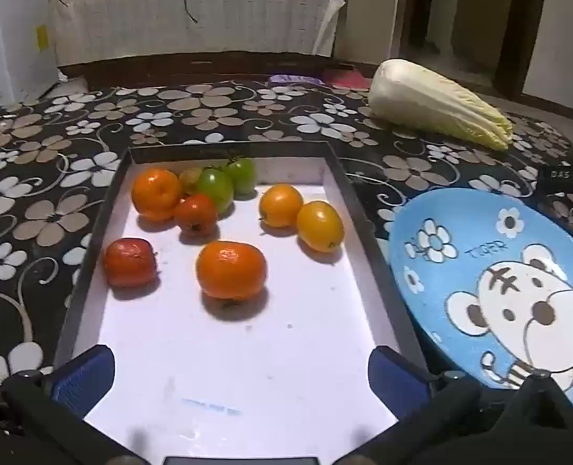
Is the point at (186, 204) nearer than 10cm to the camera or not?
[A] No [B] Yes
A

